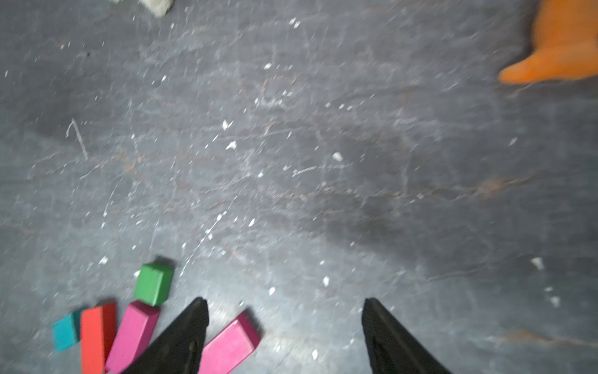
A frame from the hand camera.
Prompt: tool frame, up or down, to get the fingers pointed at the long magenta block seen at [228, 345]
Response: You'd move down.

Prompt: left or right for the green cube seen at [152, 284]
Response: I'm going with left.

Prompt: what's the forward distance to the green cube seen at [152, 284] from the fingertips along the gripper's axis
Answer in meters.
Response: 0.081 meters from the fingertips.

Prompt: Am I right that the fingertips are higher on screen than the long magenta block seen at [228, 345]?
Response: Yes.

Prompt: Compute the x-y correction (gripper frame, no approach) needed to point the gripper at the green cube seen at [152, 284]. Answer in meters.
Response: Go 0.135 meters left and 0.084 meters down.

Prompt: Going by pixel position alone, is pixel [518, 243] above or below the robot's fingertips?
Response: In the photo, pixel [518, 243] is above the robot's fingertips.

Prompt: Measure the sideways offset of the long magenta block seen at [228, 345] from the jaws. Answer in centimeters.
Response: Estimate: 5.3 centimeters left.

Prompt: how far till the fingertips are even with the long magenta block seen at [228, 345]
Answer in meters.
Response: It's 0.042 meters.

